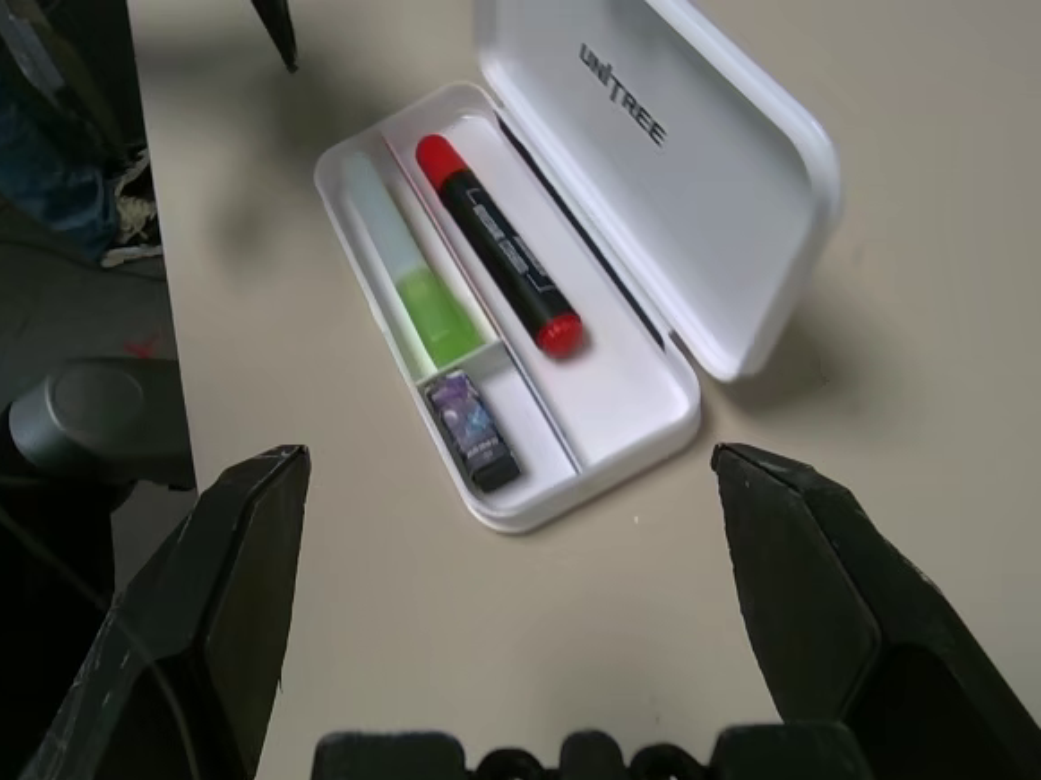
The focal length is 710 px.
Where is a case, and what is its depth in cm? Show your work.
Pixel: (665, 178)
Edges: (412, 394), (744, 58)
Size in the image = sqrt((744 - 412)^2 + (394 - 58)^2) = 472 px
Actual size: about 14.6 cm
Depth = focal length * actual size / size in the image = 710 * 14.6 / 472 = 22.0 cm
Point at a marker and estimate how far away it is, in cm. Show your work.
Pixel: (542, 305)
Edges: (481, 258), (517, 232)
Size in the image = sqrt((517 - 481)^2 + (258 - 232)^2) = 44 px
Actual size: about 1.7 cm
Depth = focal length * actual size / size in the image = 710 * 1.7 / 44 = 27.4 cm
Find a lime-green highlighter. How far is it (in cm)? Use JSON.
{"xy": [450, 336], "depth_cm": 25.4}
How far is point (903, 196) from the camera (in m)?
0.244
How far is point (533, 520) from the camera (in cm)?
23.1
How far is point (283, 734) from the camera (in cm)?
22.2
